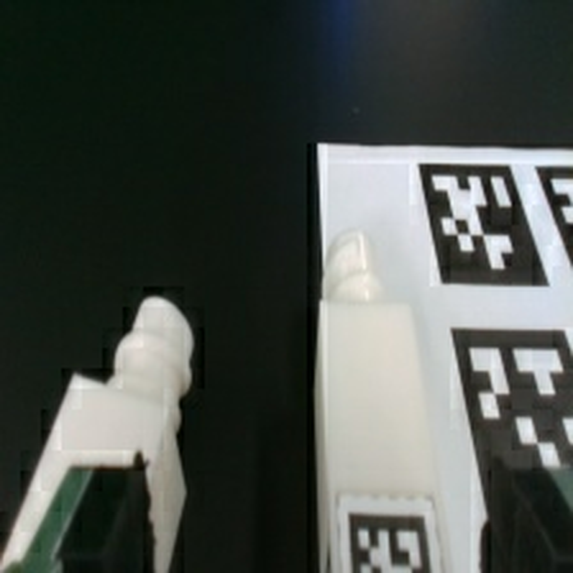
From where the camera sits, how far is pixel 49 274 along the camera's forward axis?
17.8cm

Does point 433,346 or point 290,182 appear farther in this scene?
point 290,182

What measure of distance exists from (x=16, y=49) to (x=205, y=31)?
0.386 ft

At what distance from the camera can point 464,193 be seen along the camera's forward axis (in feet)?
0.671

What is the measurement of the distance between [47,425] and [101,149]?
3.76 inches

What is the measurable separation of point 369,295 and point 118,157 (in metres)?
0.143

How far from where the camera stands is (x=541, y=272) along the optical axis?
183 millimetres

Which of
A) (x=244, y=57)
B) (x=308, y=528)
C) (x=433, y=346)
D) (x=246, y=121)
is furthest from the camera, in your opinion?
(x=244, y=57)

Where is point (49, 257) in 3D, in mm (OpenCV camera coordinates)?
(-108, -6, 182)

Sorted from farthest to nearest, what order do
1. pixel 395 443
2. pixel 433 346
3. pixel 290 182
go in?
pixel 290 182
pixel 433 346
pixel 395 443

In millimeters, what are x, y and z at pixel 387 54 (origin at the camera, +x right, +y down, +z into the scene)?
(62, -81, 258)

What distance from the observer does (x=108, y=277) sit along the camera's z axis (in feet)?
0.584

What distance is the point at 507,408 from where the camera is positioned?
0.154 m

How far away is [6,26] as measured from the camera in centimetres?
26.5

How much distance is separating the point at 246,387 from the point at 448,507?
7.6 cm

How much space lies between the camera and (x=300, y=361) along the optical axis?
16.2cm

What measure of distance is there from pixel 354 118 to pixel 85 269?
14.5 centimetres

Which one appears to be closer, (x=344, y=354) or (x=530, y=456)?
(x=344, y=354)

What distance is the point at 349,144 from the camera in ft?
0.719

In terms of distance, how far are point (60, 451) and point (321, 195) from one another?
0.130m

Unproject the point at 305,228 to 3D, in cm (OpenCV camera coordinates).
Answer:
(0.7, -1.4, 19.2)

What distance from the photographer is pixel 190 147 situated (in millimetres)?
216

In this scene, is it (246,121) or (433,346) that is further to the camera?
(246,121)
